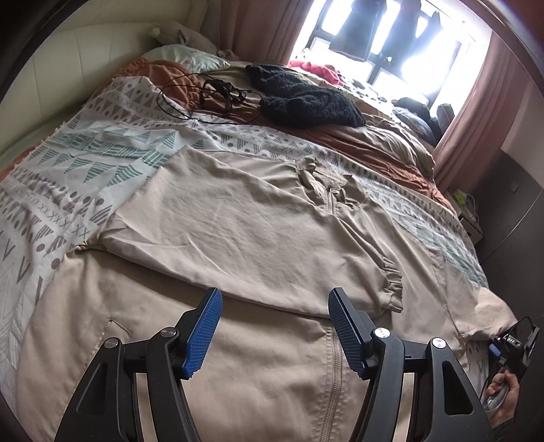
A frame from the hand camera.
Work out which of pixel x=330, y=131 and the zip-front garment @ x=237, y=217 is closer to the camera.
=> The zip-front garment @ x=237, y=217
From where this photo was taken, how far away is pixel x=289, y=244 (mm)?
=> 311 millimetres
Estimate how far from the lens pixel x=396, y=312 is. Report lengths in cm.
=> 26.3 centimetres
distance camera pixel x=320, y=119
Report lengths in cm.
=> 64.4 centimetres
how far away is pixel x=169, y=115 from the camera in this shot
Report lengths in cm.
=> 49.0 centimetres
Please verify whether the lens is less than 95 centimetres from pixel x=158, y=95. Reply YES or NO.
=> YES
